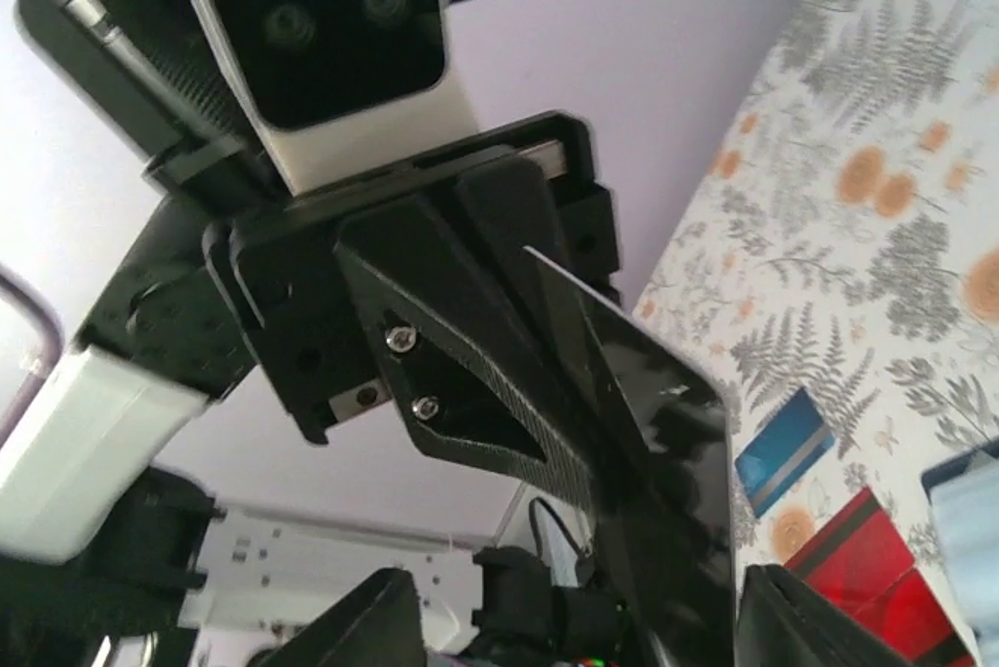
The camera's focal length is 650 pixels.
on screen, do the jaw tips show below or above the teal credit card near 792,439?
Below.
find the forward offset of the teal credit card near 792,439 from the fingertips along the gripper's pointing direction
12.3 in.
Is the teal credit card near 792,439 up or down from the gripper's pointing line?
Down.
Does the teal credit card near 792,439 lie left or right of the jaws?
Right.
